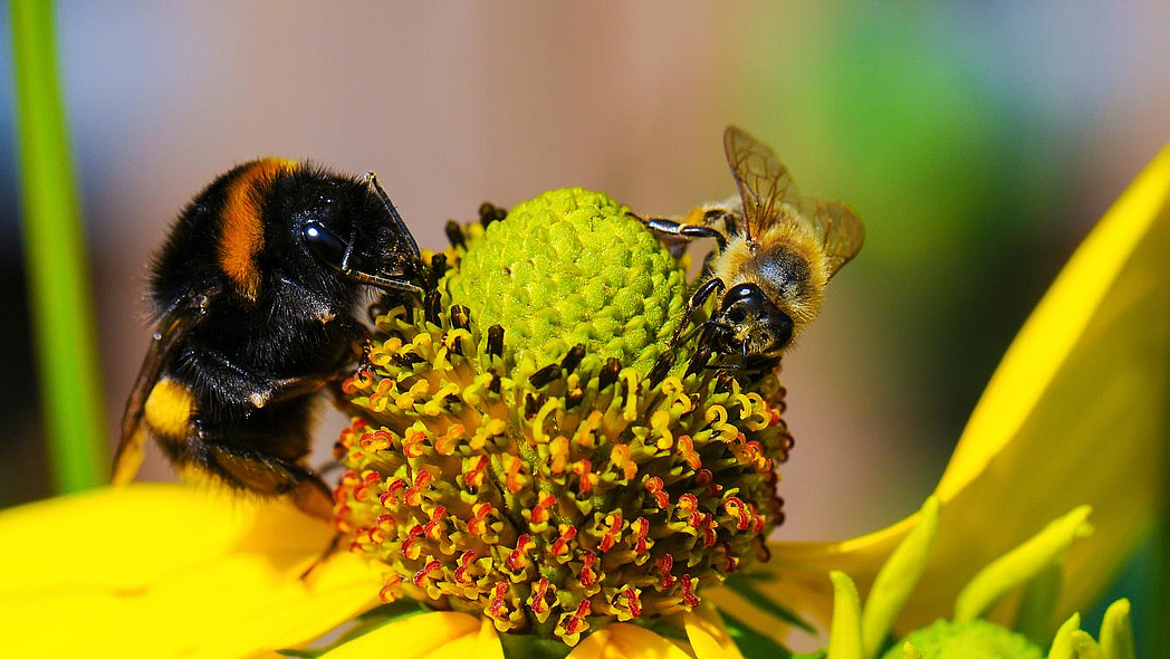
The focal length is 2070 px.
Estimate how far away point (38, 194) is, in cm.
10.5
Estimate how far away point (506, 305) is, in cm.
9.9
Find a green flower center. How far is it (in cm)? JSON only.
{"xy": [557, 436], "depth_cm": 9.7}
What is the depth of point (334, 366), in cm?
10.4
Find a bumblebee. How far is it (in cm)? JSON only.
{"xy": [261, 323], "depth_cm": 10.3}
